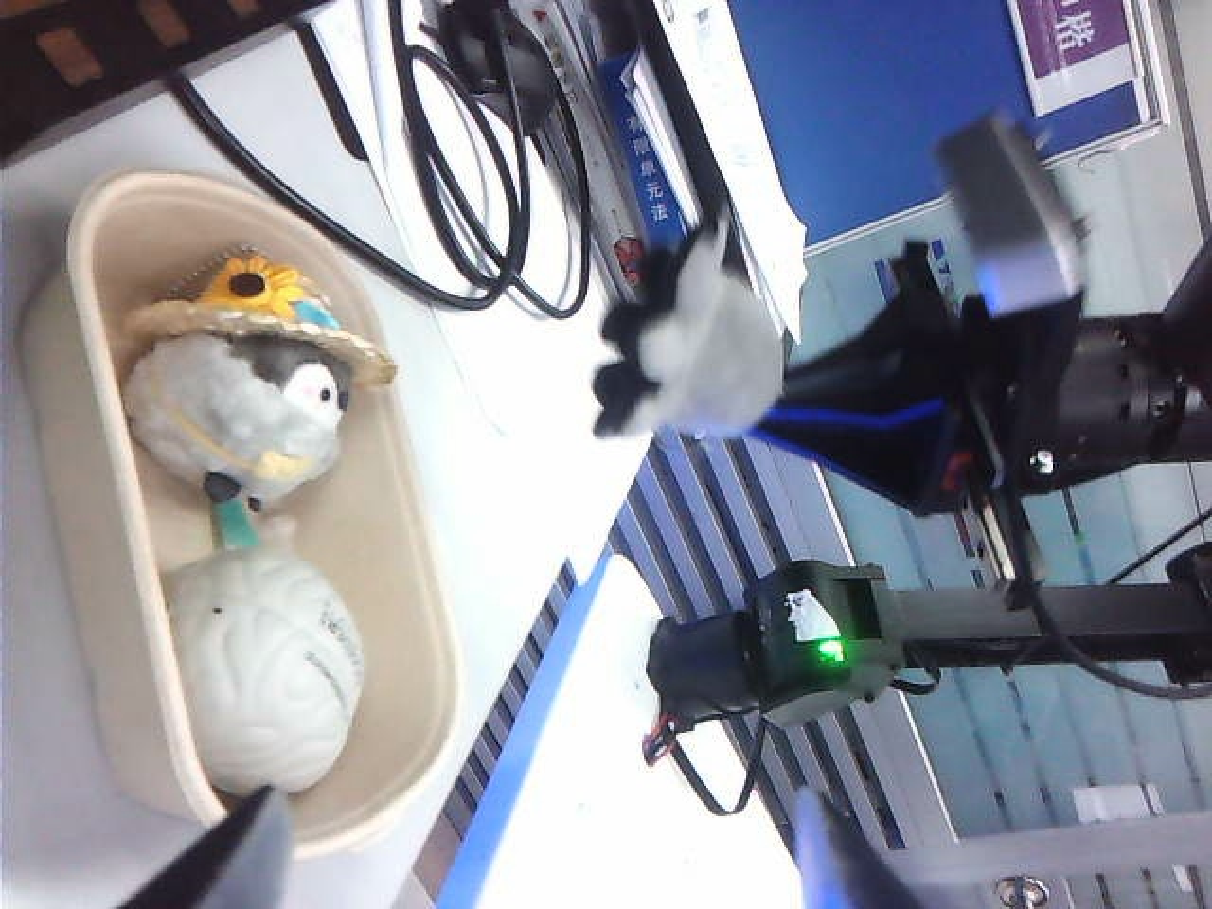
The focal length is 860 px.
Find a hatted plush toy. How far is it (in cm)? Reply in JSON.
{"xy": [237, 389], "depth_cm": 23.1}
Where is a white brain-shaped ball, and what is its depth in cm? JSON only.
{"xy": [262, 667], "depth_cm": 21.8}
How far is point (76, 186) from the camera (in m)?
0.26
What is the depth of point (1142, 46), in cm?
71.6
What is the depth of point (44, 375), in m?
0.22
